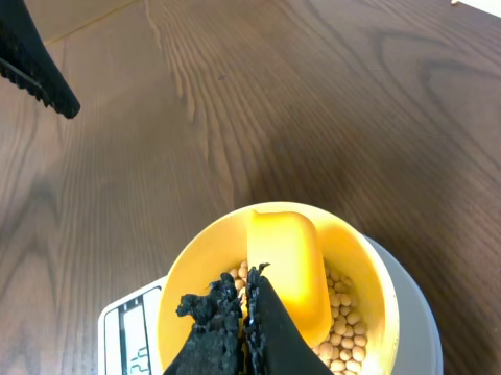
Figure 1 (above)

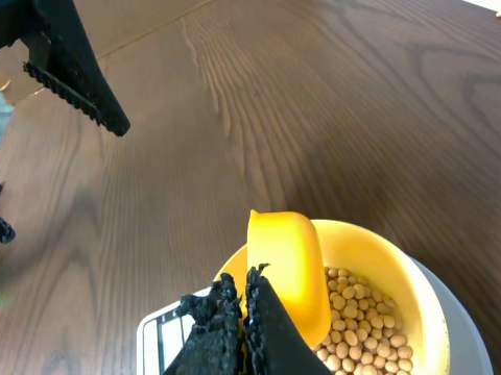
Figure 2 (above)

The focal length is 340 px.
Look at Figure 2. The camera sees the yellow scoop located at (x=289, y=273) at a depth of 143mm.
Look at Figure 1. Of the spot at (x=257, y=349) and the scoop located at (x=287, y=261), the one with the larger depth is the scoop located at (x=287, y=261).
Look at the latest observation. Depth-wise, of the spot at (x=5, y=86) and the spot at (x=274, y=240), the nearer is the spot at (x=274, y=240).
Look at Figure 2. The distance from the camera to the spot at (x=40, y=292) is 359mm.
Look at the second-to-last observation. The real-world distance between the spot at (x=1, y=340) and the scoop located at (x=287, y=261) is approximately 303mm.
